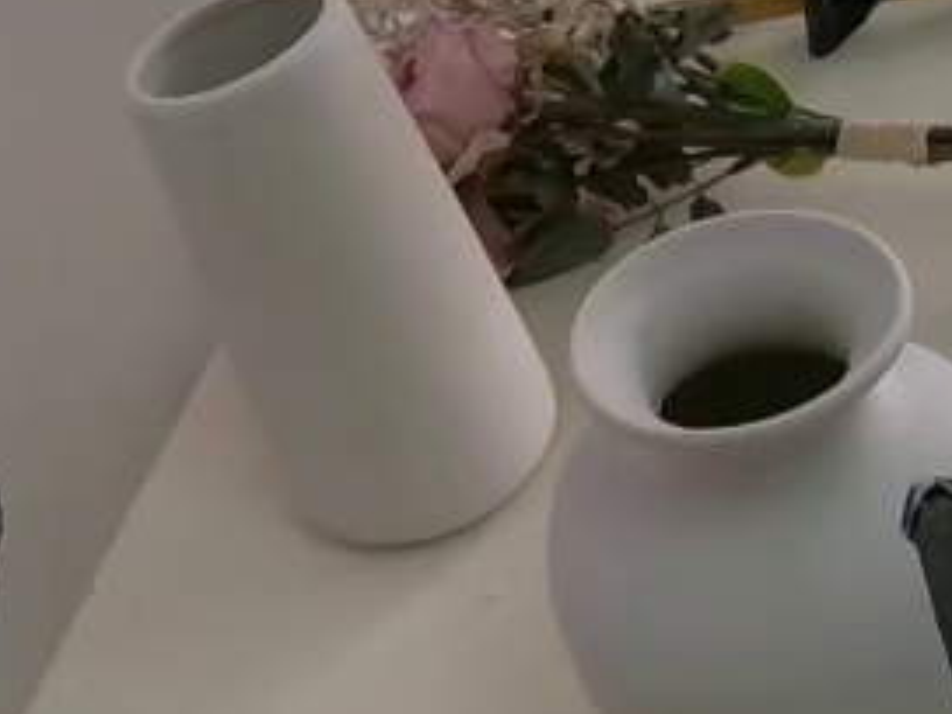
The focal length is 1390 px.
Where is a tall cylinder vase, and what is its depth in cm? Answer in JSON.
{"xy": [376, 341], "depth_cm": 33.7}
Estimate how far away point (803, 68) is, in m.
0.463
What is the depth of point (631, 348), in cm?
20.8
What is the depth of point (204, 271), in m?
0.335
